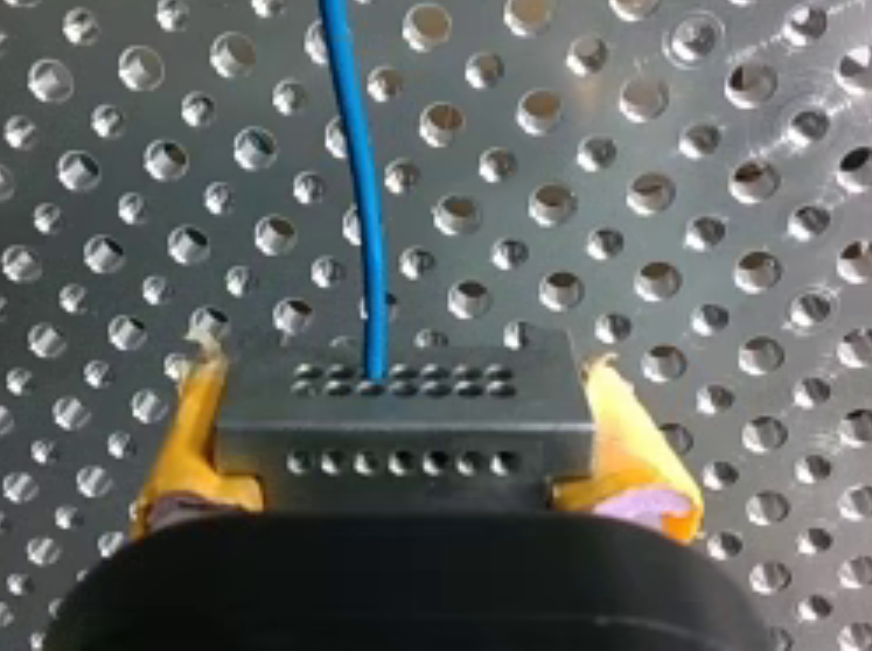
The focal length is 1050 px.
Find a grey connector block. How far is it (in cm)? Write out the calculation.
Position in the image: (457, 435)
Edge pixels: (218, 421), (590, 421)
Span in pixels = 590 - 218 = 372 px
Real span ≈ 4.0 cm
Distance = focal length · real span / span in pixels = 1050 · 4.0 / 372 = 11.3 cm
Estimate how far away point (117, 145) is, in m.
0.226
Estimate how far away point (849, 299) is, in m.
0.221
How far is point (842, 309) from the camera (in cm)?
22.2
